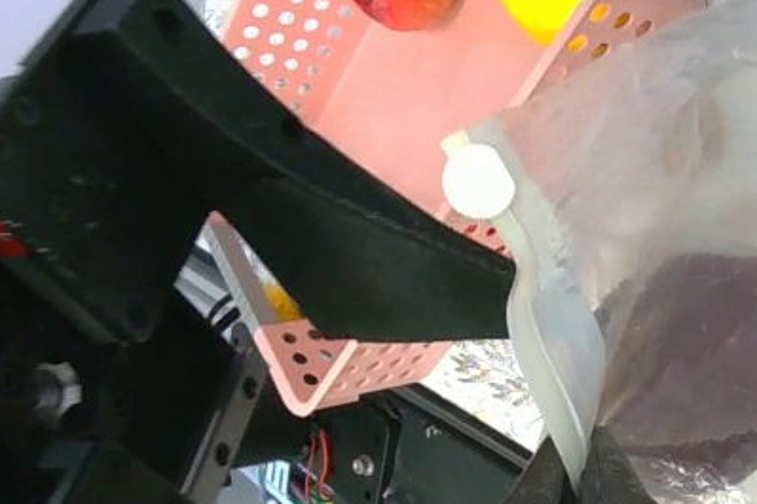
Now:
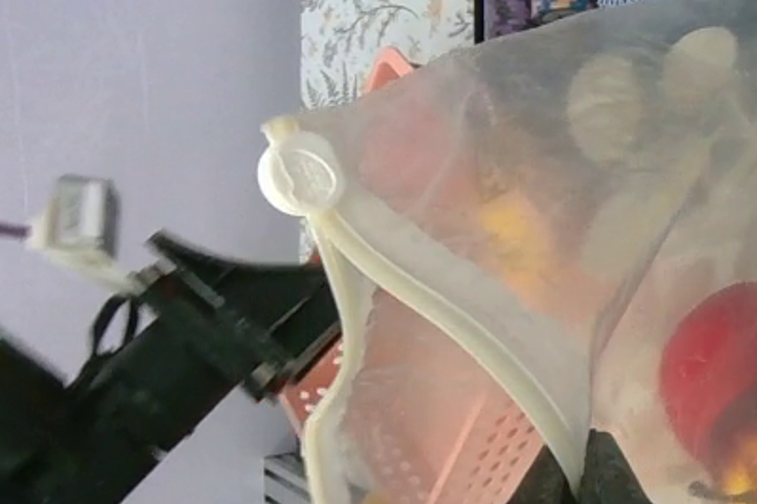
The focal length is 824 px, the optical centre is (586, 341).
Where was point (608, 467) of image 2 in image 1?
on the gripper
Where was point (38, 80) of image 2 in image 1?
out of view
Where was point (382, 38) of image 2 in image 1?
out of view
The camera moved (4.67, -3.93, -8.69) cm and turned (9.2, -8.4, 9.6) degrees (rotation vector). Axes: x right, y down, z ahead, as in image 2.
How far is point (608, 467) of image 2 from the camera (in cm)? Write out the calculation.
Match in image 1: it moves with the camera, so can't triangulate
Depth ≈ 12.2 cm
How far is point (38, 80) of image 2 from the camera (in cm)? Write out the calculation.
Match in image 1: out of view, so can't triangulate
Depth ≈ 70.1 cm
